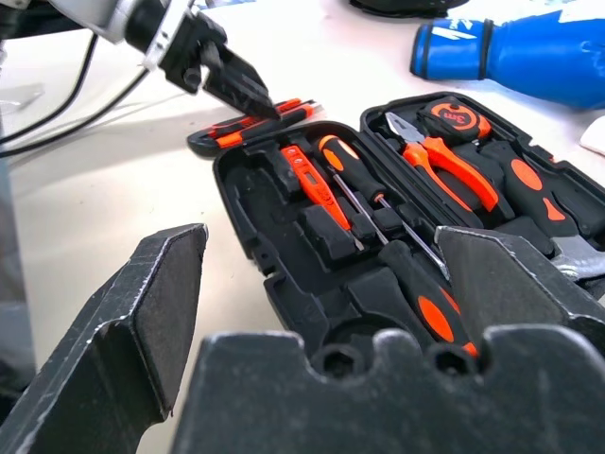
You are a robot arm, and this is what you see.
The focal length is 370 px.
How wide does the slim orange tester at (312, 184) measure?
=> The slim orange tester at (312, 184): about 20 millimetres.
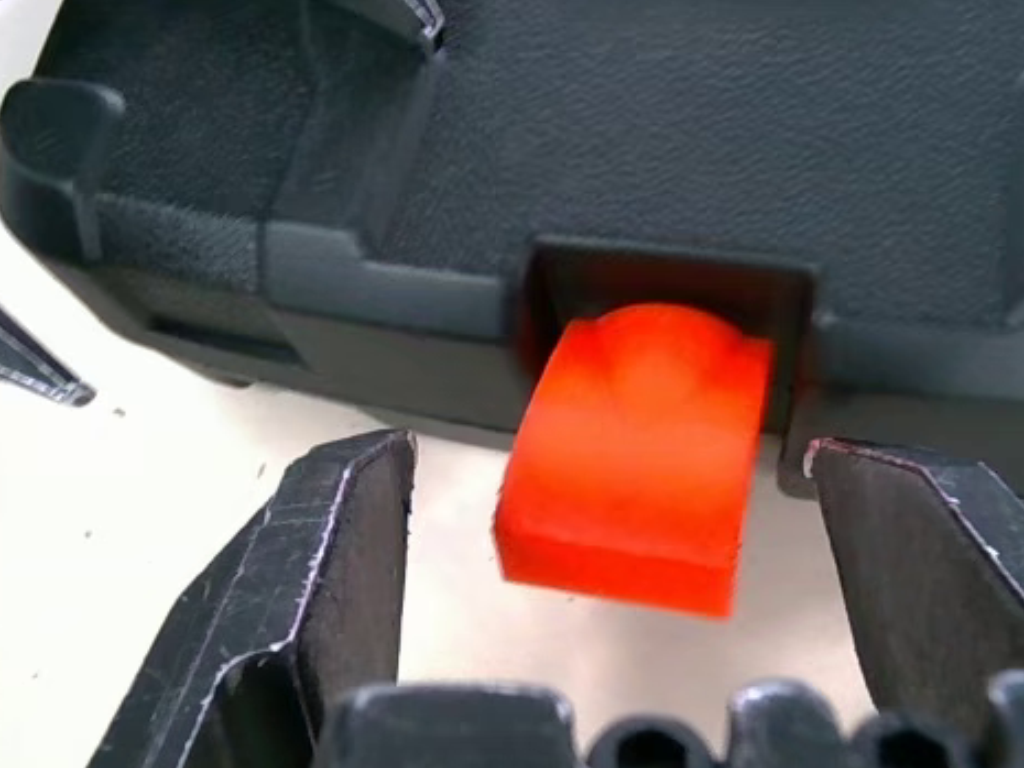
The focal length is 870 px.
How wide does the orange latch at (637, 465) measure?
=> The orange latch at (637, 465): about 28 millimetres.
